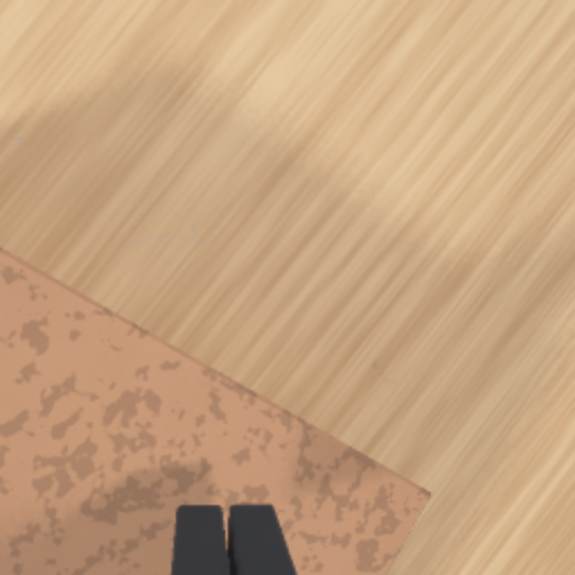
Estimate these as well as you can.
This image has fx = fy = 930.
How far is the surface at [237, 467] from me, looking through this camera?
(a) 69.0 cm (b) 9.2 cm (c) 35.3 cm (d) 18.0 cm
d

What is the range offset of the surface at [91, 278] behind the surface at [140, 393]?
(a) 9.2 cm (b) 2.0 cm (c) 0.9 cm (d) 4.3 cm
d

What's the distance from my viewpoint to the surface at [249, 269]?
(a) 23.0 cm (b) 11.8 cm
a

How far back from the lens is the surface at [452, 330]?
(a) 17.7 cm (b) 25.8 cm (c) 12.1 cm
b

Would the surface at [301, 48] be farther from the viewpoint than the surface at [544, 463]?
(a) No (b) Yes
a

